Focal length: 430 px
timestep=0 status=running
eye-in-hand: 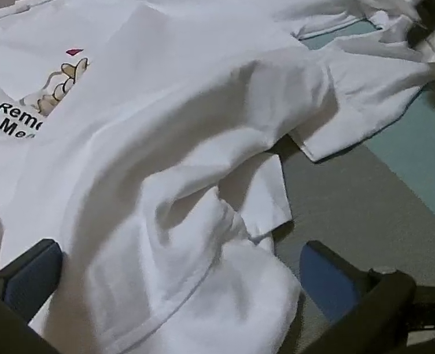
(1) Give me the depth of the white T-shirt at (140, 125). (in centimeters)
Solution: 22.4
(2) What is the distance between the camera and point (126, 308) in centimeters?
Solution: 17.9
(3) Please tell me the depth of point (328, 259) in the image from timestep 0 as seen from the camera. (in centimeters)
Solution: 12.5
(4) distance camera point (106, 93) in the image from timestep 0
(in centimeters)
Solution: 26.1
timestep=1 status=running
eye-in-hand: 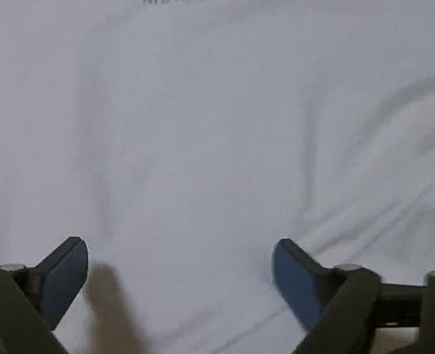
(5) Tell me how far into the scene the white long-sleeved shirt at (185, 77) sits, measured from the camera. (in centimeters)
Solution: 22.0
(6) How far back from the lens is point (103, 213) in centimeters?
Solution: 18.0
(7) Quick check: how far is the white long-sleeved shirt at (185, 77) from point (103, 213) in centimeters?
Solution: 8.5
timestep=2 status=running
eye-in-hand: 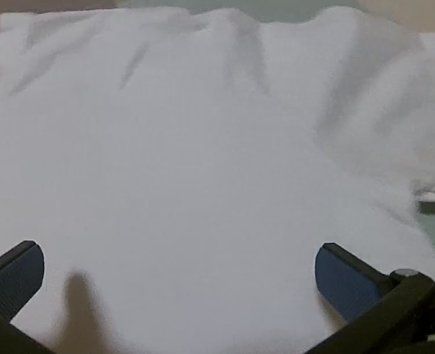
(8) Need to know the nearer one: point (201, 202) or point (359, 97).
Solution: point (201, 202)
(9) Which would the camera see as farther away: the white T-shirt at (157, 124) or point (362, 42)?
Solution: point (362, 42)
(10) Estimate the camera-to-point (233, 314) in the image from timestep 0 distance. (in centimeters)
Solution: 18.3
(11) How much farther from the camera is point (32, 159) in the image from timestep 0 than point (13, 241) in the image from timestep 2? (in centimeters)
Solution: 4.0
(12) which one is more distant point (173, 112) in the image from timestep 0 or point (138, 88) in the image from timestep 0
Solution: point (138, 88) in the image from timestep 0
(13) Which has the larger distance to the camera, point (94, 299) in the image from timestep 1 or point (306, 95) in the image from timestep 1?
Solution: point (306, 95) in the image from timestep 1
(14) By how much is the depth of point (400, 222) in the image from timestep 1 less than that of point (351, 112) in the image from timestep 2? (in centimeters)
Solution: 6.7
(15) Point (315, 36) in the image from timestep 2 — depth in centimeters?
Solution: 26.6
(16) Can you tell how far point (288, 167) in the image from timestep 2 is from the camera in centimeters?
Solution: 20.9
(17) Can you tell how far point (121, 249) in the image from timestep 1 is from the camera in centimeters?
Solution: 17.1
